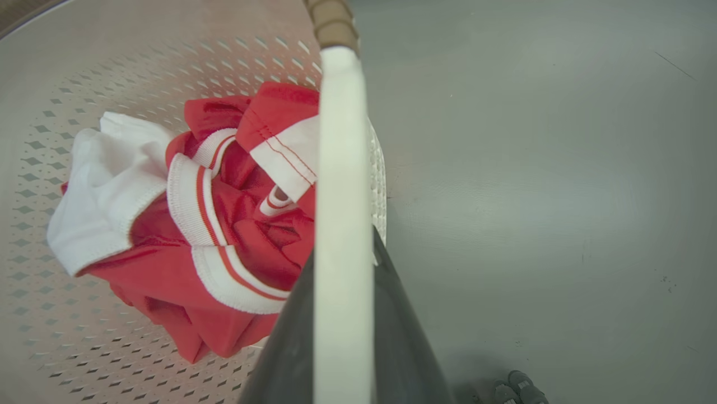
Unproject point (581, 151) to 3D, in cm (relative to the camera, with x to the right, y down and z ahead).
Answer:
(26.2, -8.5, 31.9)

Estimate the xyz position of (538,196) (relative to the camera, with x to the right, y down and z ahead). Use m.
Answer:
(0.208, -0.032, 0.320)

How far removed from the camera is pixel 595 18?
1.071 ft

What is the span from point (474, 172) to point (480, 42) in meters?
0.180

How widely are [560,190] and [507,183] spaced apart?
58 millimetres

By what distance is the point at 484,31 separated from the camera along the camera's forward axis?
1.184ft

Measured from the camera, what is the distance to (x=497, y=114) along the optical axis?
34.3 cm

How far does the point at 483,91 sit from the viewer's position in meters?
0.349

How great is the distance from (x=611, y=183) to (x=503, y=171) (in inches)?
4.53

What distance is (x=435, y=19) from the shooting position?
36.9 centimetres

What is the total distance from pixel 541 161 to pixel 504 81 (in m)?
0.113

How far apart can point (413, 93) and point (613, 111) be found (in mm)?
236

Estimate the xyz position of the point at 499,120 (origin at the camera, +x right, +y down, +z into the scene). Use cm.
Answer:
(17.4, -12.9, 34.2)

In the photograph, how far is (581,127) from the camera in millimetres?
323

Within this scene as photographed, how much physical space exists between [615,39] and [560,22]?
0.219 feet

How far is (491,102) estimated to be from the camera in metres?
0.346

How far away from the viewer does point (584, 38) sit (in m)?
0.329

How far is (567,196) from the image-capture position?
312mm
